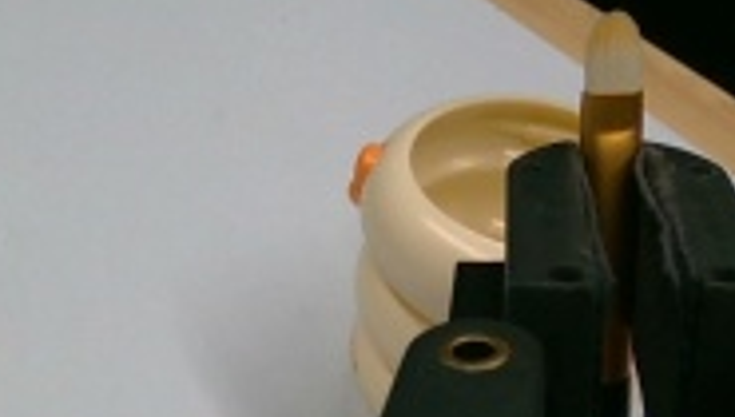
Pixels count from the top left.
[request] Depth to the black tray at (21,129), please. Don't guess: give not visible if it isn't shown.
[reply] not visible
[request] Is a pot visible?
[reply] Yes.
